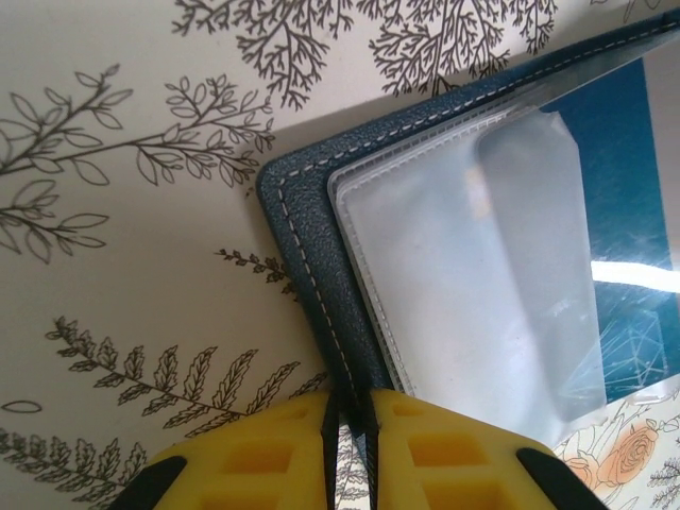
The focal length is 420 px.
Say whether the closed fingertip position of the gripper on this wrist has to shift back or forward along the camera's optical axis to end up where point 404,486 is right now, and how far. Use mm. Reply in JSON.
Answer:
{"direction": "back", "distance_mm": 38}

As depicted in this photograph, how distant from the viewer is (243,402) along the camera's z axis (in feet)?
0.28

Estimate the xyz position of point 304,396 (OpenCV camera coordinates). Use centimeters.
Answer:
(-0.8, 2.9, 8.4)

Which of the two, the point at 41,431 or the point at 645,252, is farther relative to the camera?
the point at 645,252

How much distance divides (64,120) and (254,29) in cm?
3.2

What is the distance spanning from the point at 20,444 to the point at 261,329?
0.144ft

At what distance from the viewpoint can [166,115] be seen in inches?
2.55

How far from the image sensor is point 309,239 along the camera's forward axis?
0.08 m

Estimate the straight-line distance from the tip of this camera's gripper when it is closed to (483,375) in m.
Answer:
0.03

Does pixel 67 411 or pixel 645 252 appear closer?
pixel 67 411

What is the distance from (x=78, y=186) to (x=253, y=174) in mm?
27

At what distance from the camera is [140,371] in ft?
0.24

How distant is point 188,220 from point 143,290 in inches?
0.56

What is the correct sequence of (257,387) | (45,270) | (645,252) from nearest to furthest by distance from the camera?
(45,270)
(257,387)
(645,252)

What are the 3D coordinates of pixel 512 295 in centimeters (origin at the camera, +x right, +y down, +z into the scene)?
(4.0, 1.0, 9.9)

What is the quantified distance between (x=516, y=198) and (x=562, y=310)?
3.6 cm

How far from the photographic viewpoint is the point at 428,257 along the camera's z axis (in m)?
0.09

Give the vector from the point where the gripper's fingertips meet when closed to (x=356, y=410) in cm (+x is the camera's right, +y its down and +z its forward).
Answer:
(0.1, 0.0, -0.1)

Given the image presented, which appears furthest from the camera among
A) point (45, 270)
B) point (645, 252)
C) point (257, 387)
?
point (645, 252)

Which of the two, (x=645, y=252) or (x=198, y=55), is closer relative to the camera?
(x=198, y=55)

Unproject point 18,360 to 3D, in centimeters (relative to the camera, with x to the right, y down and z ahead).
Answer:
(-5.2, 1.7, 6.6)

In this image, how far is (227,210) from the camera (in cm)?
7.3

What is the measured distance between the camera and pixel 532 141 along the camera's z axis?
3.52 inches

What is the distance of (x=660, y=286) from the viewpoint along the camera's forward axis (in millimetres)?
116

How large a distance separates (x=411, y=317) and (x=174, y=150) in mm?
56

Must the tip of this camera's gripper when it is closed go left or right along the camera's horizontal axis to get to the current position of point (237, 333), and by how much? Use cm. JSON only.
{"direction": "left", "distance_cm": 2.2}

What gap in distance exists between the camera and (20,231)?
0.200 ft
